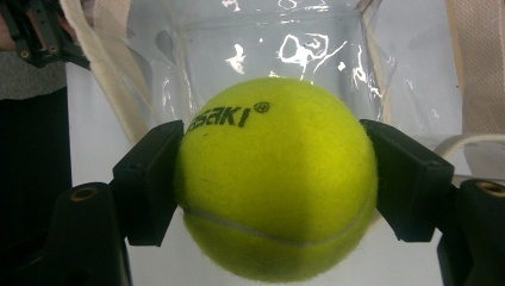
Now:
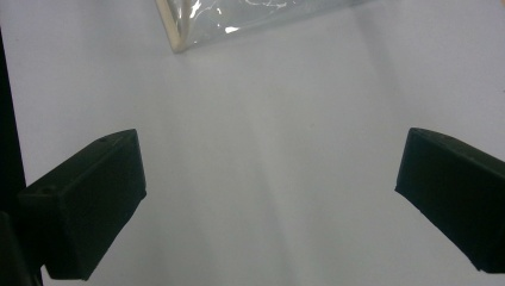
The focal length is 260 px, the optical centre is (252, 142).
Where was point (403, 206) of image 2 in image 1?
out of view
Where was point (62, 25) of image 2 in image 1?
[114, 147]
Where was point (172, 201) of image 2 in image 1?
out of view
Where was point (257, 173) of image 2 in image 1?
out of view
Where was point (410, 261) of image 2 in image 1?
out of view
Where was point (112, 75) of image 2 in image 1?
hidden
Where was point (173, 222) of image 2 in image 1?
out of view
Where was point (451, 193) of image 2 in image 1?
on the gripper
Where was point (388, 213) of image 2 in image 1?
out of view
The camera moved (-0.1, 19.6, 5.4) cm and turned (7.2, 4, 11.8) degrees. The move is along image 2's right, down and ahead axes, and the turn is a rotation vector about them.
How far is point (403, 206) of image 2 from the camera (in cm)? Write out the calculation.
Match in image 1: out of view, so can't triangulate
Depth ~ 22.8 cm
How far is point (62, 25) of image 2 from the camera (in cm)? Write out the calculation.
Match in image 1: (114, 147)
Lens distortion: small
Corrected for the turn = (114, 147) rotated by (-7.2, -4, -11.8) degrees = (95, 213)
Shift in y = 213 - 25 = 188 px
Pixels from centre = 213 - 142 = 71 px
Depth = (focal length * move down - pixels from centre * move ahead) / shift = (260 * 19.6 - 71 * 5.4) / 188 = (5096 - 383.4) / 188 = 4712.6 / 188 = 25.1 cm
